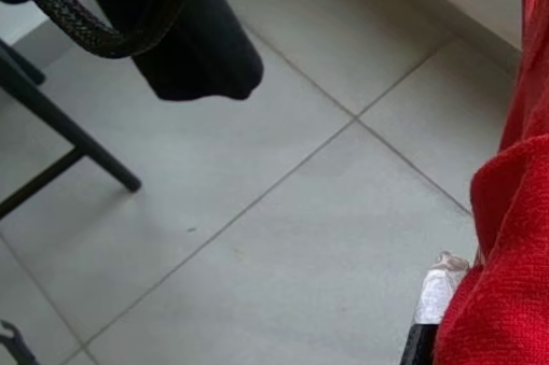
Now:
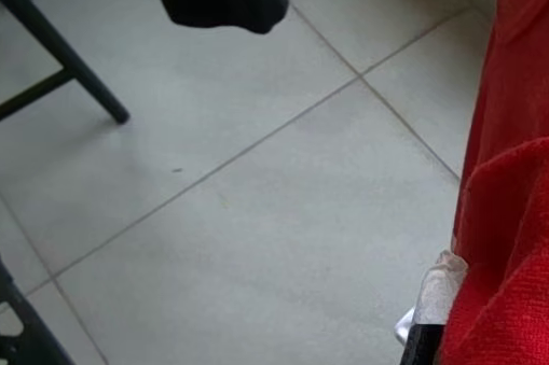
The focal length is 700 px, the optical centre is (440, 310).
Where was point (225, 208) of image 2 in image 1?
[240, 261]
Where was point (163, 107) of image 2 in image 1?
[172, 170]
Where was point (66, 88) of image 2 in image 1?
[79, 165]
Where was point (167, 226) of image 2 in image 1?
[186, 285]
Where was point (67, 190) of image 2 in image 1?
[90, 260]
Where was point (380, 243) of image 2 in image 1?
[390, 278]
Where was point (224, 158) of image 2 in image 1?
[234, 213]
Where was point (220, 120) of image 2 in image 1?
[227, 176]
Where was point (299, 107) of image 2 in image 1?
[300, 155]
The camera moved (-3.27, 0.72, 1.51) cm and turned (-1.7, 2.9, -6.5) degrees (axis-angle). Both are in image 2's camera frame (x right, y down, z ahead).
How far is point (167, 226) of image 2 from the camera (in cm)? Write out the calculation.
In image 1: (186, 285)
Lens distortion: small
Corrected for the turn = (186, 285) rotated by (1.7, -2.9, 6.5) degrees = (150, 232)
Parallax in x = 150 - 167 = -17 px
Pixels from centre = 150 - 440 = -290 px
Depth = (focal length * move right - pixels from centre * move ahead) / parallax = (700 * (-3.27) - (-290) * 1.51) / (-17) = (-2289 - (-437.9)) / (-17) = -1851.1 / (-17) = 108.9 cm
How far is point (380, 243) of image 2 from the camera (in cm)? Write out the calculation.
In image 1: (390, 278)
Lens distortion: small
Corrected for the turn = (390, 278) rotated by (1.7, -2.9, 6.5) degrees = (359, 249)
Parallax in x = 359 - 380 = -21 px
Pixels from centre = 359 - 440 = -81 px
Depth = (focal length * move right - pixels from centre * move ahead) / parallax = (700 * (-3.27) - (-81) * 1.51) / (-21) = (-2289 - (-122.31)) / (-21) = -2166.69 / (-21) = 103.2 cm
